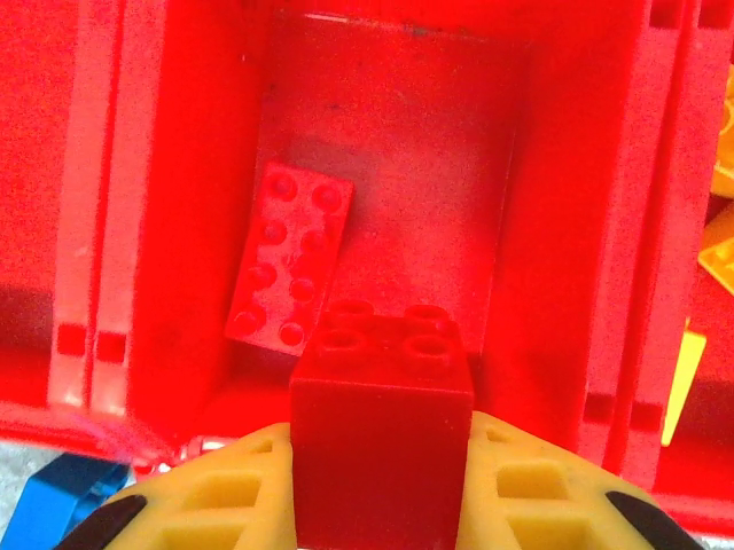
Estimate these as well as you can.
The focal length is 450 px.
Prompt: Is distance camera to the red tray at [551, 172] smaller than 8 cm? Write 1 for yes and 0 for no.
Response: 0

Prompt: For this image, is the flat red plate at [289, 254] less than 10 cm away from the camera? Write 1 for yes and 0 for no.
Response: 0

Prompt: What is the distance between the camera and the surface at [45, 259] in centimetres?
Response: Roughly 17.8 cm from the viewpoint.

Prompt: Which is nearer to the camera, would you say: the red brick at [381, 447] or the surface at [623, 301]?
Response: The red brick at [381, 447] sits closer.

Prompt: Work out how far the surface at [208, 425] is from the camera's viewpoint. (in centimetres)
Response: Depth: 14.3 cm.

